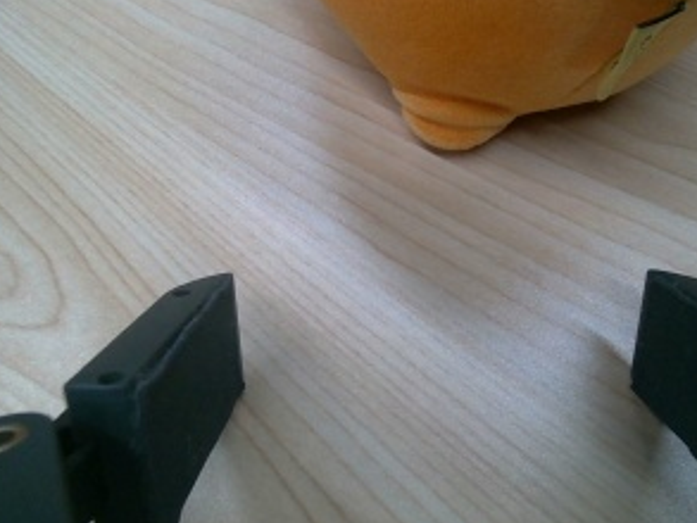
Question: i need the depth for the surface at [229, 426]
a: 0.10 metres
b: 0.03 metres
c: 0.05 metres
Answer: a

Question: Based on this photo, what's the distance between the plush toy at pixel [519, 36] and the surface at [434, 260]?
a: 0.08 metres
b: 0.05 metres
Answer: b

Question: Determine whether the surface at [319, 229] or the plush toy at pixel [519, 36] is closer to the camera.
a: the plush toy at pixel [519, 36]
b: the surface at [319, 229]
Answer: a

Question: Tell me the distance between the surface at [319, 229] and the surface at [686, 398].
a: 0.02 metres
b: 0.04 metres
c: 0.08 metres
Answer: c

Question: Depth estimate for the surface at [633, 455], please.
a: 0.20 metres
b: 0.41 metres
c: 0.05 metres
d: 0.09 metres
Answer: d

Question: Quick one: depth of the surface at [441, 205]?
a: 0.13 metres
b: 0.06 metres
Answer: a

Question: Is it the case that the surface at [434, 260] is closer to the camera than the surface at [212, 36]?
a: Yes
b: No
Answer: a

